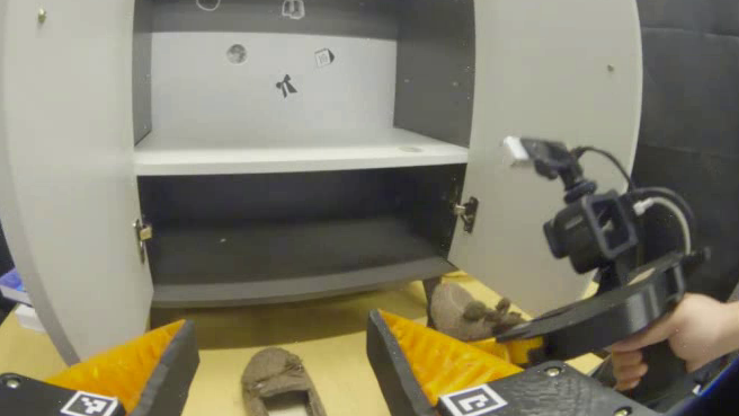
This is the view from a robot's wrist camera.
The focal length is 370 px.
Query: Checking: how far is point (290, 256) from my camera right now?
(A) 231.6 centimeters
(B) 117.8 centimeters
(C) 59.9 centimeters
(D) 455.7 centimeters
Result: C
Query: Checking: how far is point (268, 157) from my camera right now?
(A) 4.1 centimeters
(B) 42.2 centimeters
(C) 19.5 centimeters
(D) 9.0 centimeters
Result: B
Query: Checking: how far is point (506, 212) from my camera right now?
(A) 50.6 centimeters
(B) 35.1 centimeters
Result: A
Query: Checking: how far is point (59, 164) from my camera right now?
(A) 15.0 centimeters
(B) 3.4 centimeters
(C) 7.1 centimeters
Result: A
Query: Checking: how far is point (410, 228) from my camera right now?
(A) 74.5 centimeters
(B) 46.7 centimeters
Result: A
